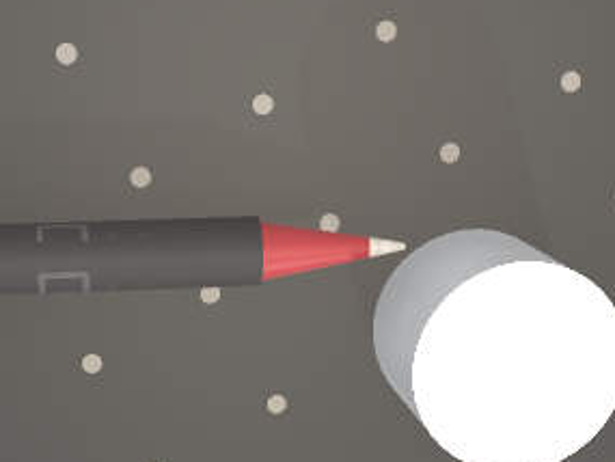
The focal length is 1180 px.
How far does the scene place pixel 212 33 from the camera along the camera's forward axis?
22.4 cm

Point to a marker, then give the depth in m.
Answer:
(50, 257), 0.213 m

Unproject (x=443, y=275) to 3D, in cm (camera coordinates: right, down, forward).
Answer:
(2.5, 0.8, 22.3)

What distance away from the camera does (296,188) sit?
0.234m

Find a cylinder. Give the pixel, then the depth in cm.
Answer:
[499,350], 21.9 cm

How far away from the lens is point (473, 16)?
23.4 cm

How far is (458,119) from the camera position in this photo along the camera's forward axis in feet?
0.780

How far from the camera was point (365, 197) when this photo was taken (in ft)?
0.778

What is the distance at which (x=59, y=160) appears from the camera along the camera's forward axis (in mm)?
223

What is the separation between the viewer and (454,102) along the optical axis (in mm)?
237

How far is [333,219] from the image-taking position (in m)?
0.237
